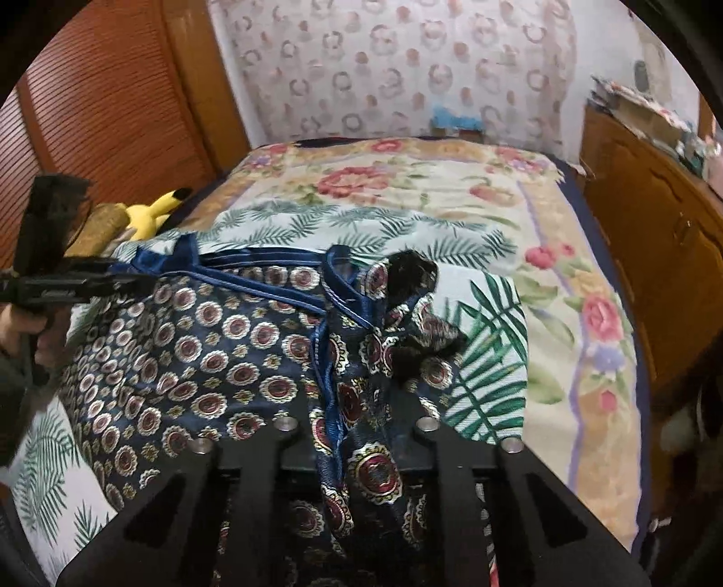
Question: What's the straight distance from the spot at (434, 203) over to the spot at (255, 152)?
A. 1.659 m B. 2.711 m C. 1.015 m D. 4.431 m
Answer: C

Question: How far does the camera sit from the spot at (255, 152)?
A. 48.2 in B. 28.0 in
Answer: A

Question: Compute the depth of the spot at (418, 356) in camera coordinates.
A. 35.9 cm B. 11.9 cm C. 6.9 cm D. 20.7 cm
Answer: B

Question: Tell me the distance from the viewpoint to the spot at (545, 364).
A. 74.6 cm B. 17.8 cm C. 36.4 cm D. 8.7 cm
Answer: C

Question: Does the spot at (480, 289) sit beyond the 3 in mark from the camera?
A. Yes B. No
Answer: A

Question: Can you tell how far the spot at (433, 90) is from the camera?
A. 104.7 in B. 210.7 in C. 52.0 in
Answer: C

